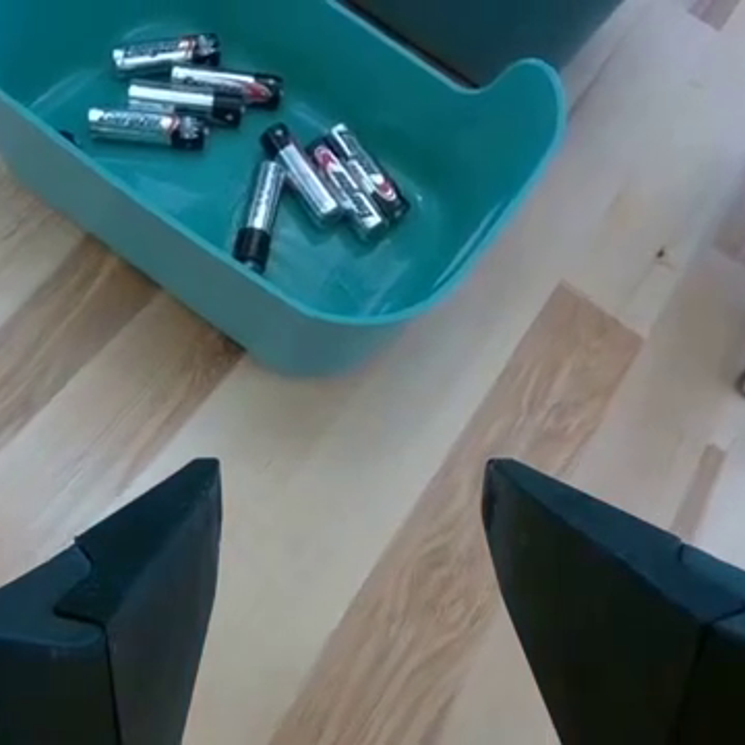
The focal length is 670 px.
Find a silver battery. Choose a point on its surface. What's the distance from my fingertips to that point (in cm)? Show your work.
Where the fingertips would meet: pixel (350, 497), depth ≈ 11.0 cm
Silver battery: pixel (367, 218), depth ≈ 28.5 cm
Forward = object depth - fingertip depth = 28.5 - 11.0 = 17.5 cm
Right of the fingertips ≈ 2.4 cm
Down from the fingertips ≈ -8.8 cm
Total distance = √(forward² + right² + down²) = √(17.5² + 2.4² + (-8.8)²) = 19.7 cm
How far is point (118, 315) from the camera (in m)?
0.259
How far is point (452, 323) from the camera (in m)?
0.285
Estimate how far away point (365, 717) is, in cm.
22.4
